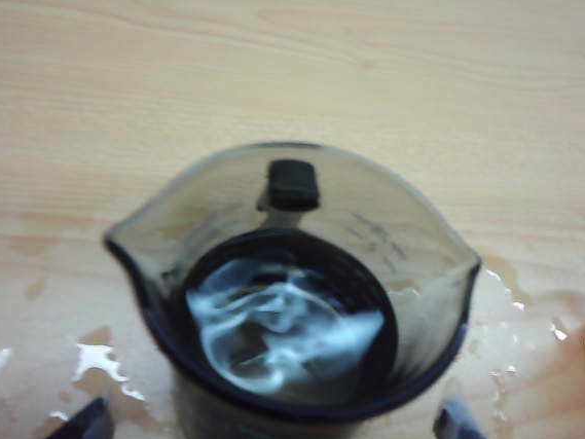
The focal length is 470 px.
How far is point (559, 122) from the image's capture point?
0.244 m

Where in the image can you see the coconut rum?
[287, 331]

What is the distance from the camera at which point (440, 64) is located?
0.263 m

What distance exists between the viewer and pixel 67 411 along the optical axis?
11.6 centimetres

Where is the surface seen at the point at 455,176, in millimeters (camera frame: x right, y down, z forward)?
(71, -19, 201)

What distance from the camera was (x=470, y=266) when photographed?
16.7cm

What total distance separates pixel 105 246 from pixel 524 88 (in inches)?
9.27

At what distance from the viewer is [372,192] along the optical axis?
185 mm

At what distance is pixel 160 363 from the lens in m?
0.127

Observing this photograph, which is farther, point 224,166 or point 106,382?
point 224,166

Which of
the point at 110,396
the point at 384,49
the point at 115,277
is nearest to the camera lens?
the point at 110,396

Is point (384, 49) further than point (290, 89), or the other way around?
point (384, 49)

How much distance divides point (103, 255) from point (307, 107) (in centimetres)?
11.3

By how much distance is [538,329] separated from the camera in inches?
6.07

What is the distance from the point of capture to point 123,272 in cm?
14.3

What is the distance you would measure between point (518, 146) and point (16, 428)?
22.3 centimetres

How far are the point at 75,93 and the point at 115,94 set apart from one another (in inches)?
0.59

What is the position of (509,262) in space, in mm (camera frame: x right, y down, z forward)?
(82, 16, 172)
